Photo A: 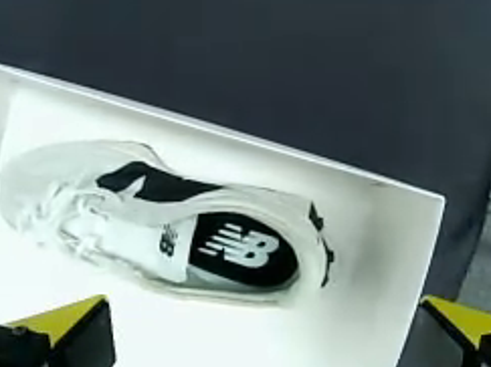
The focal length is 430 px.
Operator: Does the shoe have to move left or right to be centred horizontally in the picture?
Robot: right
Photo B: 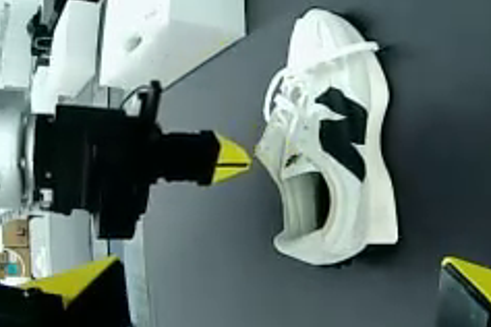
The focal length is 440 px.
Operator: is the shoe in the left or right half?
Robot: right
